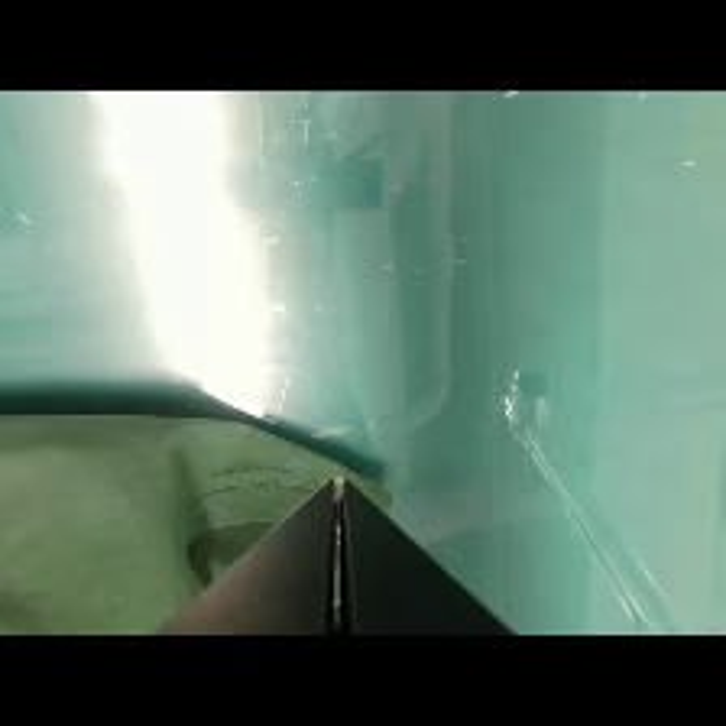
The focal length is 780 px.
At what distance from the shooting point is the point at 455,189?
339 millimetres

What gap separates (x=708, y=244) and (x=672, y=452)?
0.358ft

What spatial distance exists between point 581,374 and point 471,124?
133 millimetres

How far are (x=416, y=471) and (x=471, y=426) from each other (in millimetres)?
37

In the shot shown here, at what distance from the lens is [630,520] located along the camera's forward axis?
41.5 centimetres

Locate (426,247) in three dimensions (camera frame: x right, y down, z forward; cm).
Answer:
(3.9, -5.7, 35.0)

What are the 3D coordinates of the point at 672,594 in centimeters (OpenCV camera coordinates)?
(18.7, 12.3, 43.6)

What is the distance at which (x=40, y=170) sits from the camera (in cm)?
32.8

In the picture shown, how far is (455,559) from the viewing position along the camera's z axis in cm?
42.1

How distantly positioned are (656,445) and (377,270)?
0.568 feet

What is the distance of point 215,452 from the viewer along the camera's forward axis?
1.162 feet

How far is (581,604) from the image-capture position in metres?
0.436

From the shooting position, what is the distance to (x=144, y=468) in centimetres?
32.9

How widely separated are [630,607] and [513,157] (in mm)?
263

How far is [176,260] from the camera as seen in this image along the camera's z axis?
34.6 centimetres

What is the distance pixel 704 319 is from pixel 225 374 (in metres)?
0.229

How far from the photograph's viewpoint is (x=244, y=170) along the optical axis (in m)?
0.332

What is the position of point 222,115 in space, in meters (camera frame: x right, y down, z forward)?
(-0.048, -0.108, 0.323)
